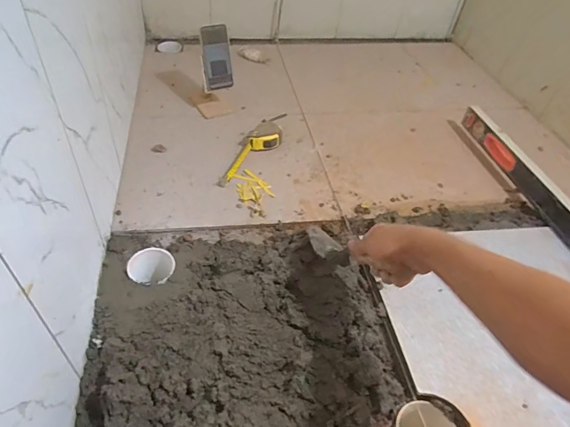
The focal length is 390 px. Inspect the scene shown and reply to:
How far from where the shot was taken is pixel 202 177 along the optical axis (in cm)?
94.2

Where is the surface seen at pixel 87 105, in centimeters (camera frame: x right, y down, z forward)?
(-35.2, -19.3, 66.4)

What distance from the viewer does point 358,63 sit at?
61.21 inches

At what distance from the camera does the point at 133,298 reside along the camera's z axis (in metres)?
0.676

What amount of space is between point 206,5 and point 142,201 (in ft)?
3.226

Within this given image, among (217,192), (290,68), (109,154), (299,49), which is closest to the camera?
(109,154)

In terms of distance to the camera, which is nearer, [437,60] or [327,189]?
[327,189]

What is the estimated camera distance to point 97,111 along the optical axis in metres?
0.722

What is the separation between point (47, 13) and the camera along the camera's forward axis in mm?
488

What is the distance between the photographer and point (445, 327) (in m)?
0.703

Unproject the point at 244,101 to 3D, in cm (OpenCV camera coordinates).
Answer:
(-13.0, -35.2, 121.9)

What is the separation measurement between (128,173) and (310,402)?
648mm

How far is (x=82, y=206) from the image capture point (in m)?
0.603

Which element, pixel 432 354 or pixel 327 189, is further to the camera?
pixel 327 189

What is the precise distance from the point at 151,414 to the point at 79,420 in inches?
4.48

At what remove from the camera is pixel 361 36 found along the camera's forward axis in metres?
1.725

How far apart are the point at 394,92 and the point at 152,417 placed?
1224 mm

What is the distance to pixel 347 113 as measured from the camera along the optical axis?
1.246 m

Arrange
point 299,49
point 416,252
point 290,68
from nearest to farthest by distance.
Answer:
1. point 416,252
2. point 290,68
3. point 299,49

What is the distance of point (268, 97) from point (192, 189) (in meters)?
0.501

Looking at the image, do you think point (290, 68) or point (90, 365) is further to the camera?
point (290, 68)

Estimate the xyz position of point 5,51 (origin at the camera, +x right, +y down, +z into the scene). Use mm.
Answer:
(-287, -166, 375)

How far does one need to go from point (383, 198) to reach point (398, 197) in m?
0.039
